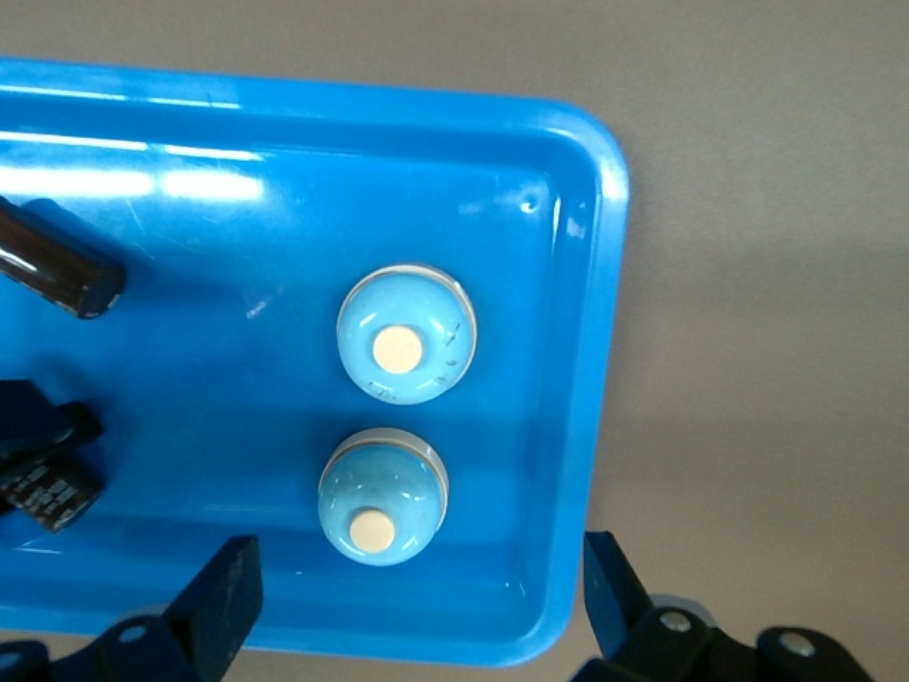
teleop check: sideways distance from claw to the brown capacitor at (71, 273)?
A) right by 0.16 meters B) left by 0.16 meters
B)
in the cam frame, jaws up or down toward the blue tray at (247, 198)
A) up B) down
A)
Range to the brown capacitor at (71, 273)?
A) 0.14 meters B) 0.24 meters
B)
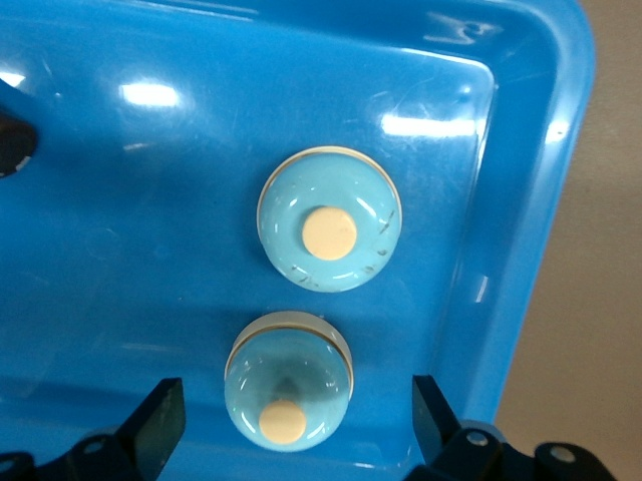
teleop check: sideways distance from claw to the blue tray at (166, 107)?
A) right by 0.06 meters B) left by 0.06 meters
B)
in the cam frame, jaws up or down toward the blue tray at (166, 107)
A) up B) down
A)
Range to the blue tray at (166, 107)?
A) 0.10 meters B) 0.32 meters C) 0.17 meters
C)
